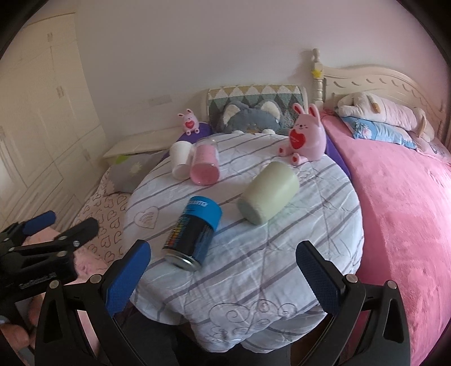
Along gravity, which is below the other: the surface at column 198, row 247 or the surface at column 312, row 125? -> the surface at column 198, row 247
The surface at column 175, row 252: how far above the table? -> 2.1 in
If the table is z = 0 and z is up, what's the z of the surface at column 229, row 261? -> 0.0 in
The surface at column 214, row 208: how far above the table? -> 1.8 in
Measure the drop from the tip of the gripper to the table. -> 5.3 in
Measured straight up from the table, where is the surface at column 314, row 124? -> 3.9 in
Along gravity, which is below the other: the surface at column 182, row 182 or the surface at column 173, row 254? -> the surface at column 182, row 182
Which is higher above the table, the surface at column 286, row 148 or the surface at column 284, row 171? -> the surface at column 284, row 171
